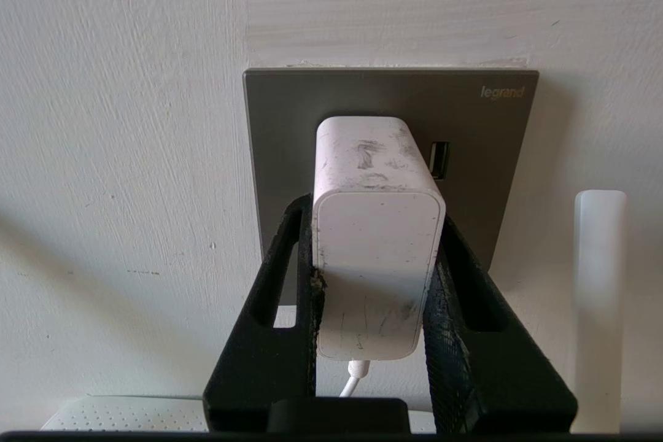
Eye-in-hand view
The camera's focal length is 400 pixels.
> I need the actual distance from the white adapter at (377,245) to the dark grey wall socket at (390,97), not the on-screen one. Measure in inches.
1.9 inches.
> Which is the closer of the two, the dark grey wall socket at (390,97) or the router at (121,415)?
The dark grey wall socket.
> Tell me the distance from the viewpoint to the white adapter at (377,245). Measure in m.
0.096 metres.
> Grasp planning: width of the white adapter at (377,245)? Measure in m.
0.030 metres.
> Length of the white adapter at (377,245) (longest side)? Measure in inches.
2.8 inches.
